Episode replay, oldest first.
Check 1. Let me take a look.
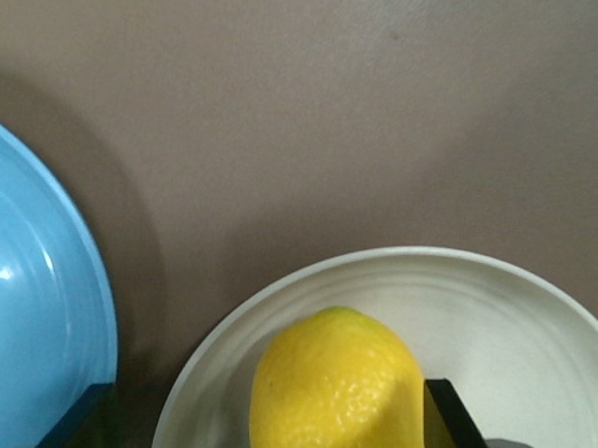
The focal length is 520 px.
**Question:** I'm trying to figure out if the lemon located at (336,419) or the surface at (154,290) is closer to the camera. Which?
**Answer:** Closer: the lemon located at (336,419)

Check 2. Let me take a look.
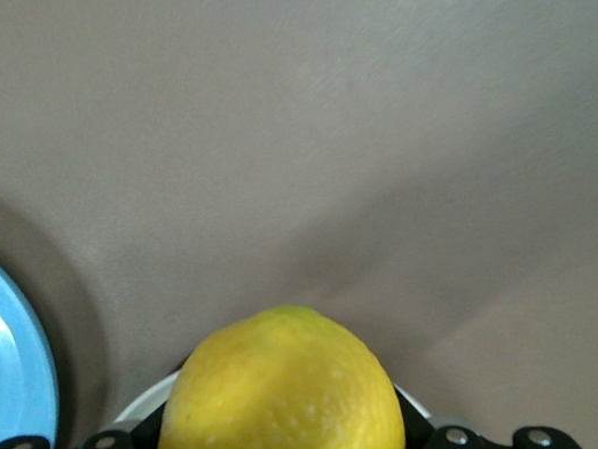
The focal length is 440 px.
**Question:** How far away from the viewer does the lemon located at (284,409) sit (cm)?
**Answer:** Close to 11.0cm.

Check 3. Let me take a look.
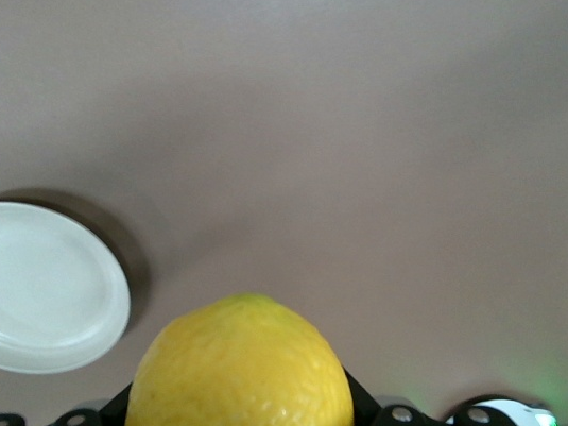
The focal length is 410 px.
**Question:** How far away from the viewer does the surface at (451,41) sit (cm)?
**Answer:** Estimated at 35.2cm.

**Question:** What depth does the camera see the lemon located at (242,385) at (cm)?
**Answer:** I'd say 11.3cm.

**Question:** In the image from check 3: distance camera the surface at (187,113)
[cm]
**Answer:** Roughly 35.1cm.

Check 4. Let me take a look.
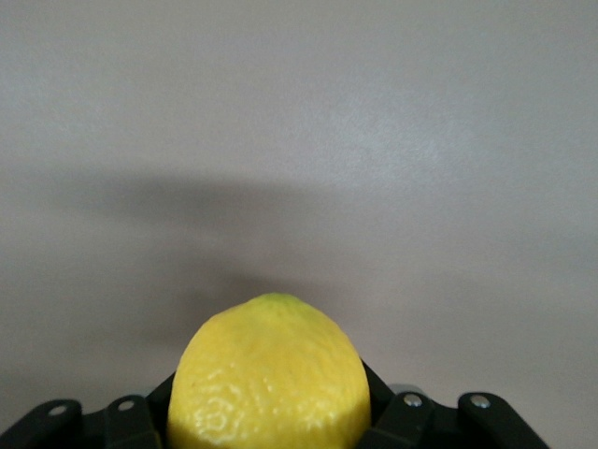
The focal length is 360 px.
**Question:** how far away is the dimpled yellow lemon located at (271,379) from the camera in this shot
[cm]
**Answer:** Depth: 11.3cm.

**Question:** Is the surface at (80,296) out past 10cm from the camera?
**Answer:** Yes.

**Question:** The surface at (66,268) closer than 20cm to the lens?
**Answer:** No.

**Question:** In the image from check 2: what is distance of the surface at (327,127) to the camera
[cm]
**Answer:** The surface at (327,127) sits about 21.1cm away.

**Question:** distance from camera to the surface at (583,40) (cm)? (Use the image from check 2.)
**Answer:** About 20.3cm from the camera.

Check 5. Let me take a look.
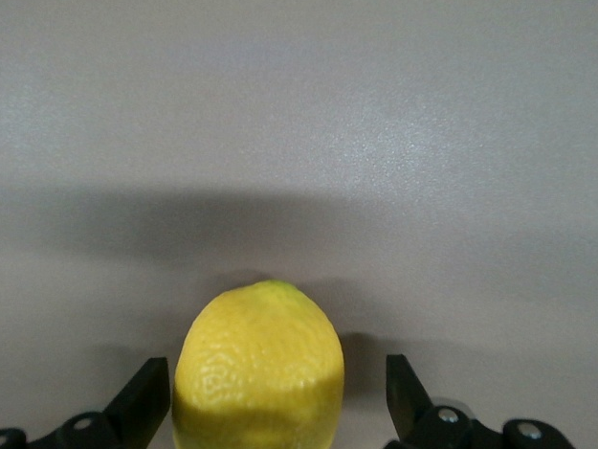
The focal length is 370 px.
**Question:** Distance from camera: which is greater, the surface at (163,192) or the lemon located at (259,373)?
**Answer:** That's the surface at (163,192).

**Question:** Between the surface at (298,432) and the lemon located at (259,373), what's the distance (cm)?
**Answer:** They're about 2.2cm apart.

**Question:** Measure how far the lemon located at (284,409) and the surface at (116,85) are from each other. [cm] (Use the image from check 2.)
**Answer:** Roughly 17.0cm in a straight line.

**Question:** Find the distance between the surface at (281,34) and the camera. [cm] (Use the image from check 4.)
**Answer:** The depth is 24.4cm.

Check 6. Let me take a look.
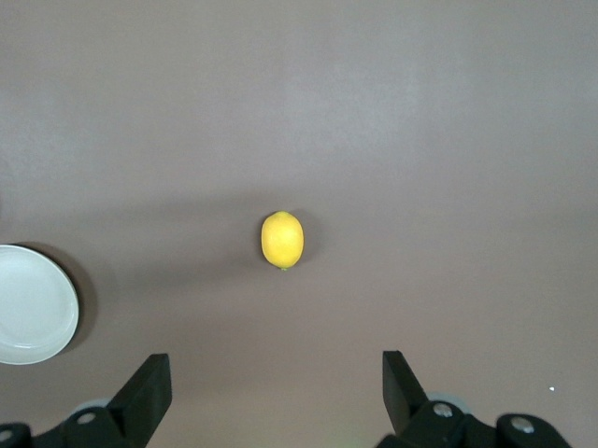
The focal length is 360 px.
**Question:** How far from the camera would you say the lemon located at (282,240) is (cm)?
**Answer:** Approximately 50.9cm.

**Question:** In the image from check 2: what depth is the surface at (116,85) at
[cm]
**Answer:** 21.0cm, roughly.

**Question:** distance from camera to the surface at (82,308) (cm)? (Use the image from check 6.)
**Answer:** Close to 57.9cm.

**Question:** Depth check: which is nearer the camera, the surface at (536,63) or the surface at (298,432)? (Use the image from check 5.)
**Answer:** That's the surface at (298,432).

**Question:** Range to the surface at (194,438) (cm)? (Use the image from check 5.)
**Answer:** Its depth is about 11.8cm.

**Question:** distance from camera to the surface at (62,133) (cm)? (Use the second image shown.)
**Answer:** Close to 21.3cm.

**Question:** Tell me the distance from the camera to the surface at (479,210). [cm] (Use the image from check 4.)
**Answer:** 26.2cm.

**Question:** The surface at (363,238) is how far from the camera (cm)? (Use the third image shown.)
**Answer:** It's about 42.1cm away.

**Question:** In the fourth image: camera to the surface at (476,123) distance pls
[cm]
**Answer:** Estimated at 25.2cm.

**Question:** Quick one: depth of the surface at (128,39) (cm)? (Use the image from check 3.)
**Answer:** Somewhere near 32.3cm.

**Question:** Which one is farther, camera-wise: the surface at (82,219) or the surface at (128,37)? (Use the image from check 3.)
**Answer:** That's the surface at (82,219).

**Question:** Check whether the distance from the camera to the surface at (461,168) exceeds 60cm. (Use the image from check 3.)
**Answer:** No.

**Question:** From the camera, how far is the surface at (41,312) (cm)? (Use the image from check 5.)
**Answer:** I'd say 16.2cm.

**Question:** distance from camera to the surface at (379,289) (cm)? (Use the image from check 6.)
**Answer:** Looks like 58.8cm.

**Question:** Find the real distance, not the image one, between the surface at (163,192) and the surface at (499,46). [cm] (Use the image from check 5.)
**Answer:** I'd say 15.0cm.

